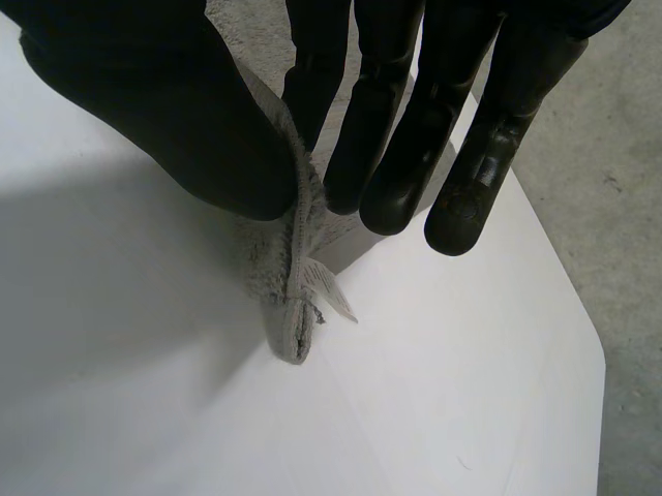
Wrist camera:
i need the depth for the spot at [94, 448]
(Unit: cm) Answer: 11.7cm
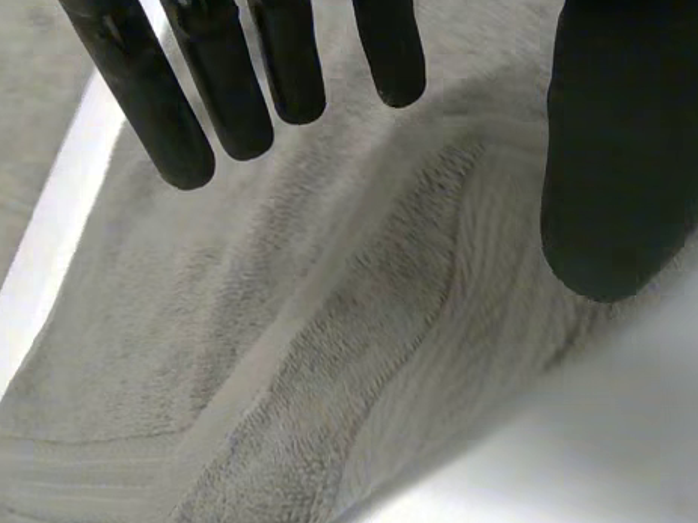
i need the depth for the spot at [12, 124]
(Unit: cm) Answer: 63.7cm
